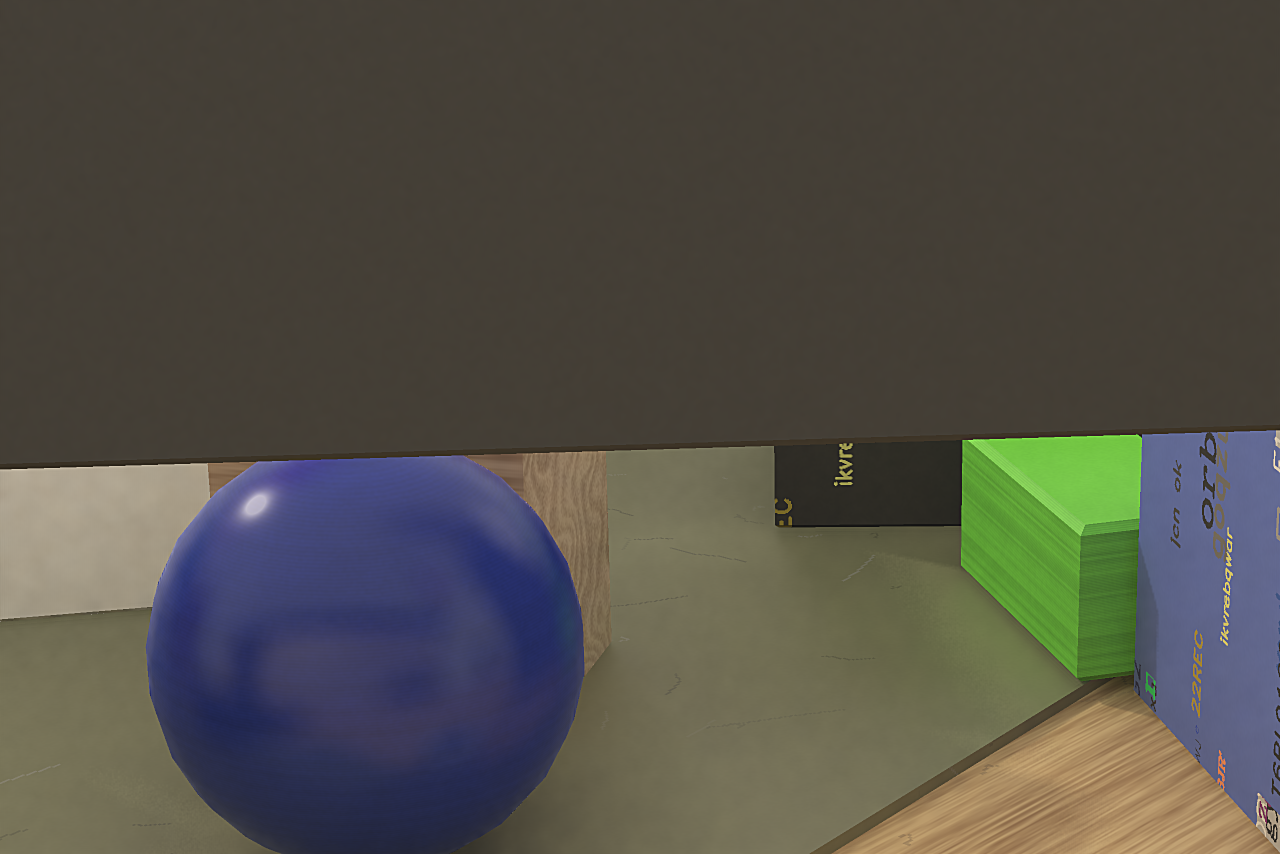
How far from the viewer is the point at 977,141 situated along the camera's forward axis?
297 mm

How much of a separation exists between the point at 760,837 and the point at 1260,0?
18.8 centimetres

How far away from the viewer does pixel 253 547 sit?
40.2 centimetres

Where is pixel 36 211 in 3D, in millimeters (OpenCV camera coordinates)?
(-64, -23, 297)

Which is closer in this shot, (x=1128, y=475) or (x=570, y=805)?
(x=570, y=805)

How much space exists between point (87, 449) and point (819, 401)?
8.0 centimetres

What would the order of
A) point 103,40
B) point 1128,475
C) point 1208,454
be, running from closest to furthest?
point 103,40, point 1208,454, point 1128,475

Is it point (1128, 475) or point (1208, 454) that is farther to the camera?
point (1128, 475)

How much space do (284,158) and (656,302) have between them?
4.3 cm

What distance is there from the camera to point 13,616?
0.53 m

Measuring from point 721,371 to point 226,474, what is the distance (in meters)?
0.19

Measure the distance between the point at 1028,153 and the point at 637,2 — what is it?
4.5 centimetres

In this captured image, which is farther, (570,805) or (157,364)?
(570,805)

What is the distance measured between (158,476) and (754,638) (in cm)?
11.7

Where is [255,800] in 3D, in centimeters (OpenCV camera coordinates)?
(-5.6, 5.4, 40.5)

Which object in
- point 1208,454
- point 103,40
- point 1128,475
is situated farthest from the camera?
point 1128,475

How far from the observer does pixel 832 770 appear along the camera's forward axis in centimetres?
46.1

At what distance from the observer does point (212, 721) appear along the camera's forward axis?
0.40 m

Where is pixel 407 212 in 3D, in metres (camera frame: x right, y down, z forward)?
(-0.025, -0.023, 0.298)

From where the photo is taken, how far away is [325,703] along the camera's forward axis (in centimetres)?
39.5

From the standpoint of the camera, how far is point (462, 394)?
304mm

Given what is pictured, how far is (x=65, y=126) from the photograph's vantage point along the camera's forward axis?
0.965 feet

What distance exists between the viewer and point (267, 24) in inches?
11.47
